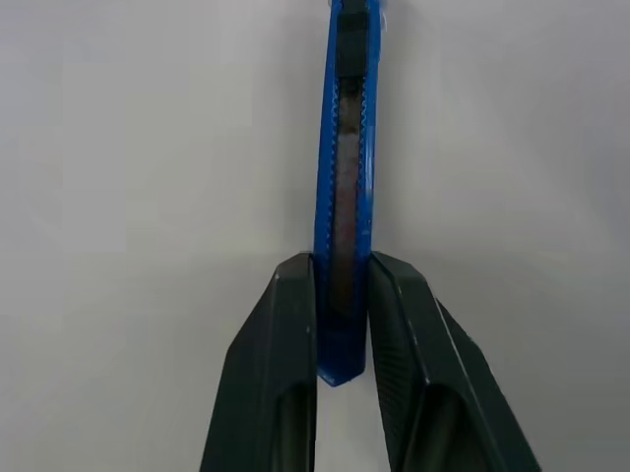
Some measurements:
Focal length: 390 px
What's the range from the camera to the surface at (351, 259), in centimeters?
about 9.3 centimeters
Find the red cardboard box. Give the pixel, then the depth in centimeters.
red cardboard box not visible
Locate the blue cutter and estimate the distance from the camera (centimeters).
(346, 197), 9.5 centimeters
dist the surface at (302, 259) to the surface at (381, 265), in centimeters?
about 1.7 centimeters
